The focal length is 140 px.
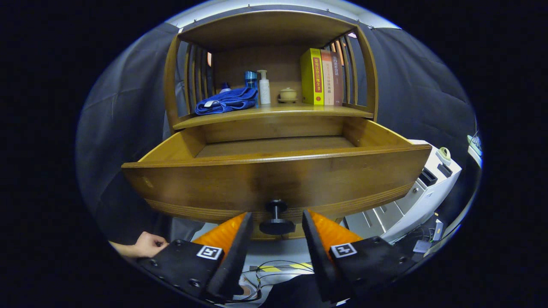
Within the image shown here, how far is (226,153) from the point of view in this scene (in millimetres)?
367

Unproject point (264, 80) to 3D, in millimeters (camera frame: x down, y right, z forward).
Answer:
(-391, -56, 515)

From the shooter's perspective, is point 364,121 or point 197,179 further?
point 364,121

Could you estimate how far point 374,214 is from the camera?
465 mm

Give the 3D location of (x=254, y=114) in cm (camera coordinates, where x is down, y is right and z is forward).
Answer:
(-11.6, -5.1, 29.4)

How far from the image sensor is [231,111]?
1.260ft

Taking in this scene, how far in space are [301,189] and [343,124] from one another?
385 mm

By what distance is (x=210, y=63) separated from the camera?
457mm

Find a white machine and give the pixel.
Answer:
(411, 201)

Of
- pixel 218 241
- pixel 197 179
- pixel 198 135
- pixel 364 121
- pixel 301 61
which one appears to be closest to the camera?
pixel 218 241

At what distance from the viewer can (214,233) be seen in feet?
0.304

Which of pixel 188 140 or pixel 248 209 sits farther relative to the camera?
pixel 188 140

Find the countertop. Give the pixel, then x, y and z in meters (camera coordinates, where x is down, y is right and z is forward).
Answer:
(274, 112), at (-0.120, -0.007, 0.295)

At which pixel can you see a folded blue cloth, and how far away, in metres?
(226,101), 0.368 metres

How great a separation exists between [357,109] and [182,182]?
477 millimetres

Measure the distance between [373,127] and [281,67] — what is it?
518 mm

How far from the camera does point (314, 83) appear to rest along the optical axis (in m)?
0.424

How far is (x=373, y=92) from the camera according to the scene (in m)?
0.270

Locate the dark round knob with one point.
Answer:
(276, 218)

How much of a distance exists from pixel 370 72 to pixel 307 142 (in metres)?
0.317

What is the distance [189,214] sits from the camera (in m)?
0.167

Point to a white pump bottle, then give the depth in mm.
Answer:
[264,87], 532 mm

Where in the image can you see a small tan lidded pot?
[287,94]
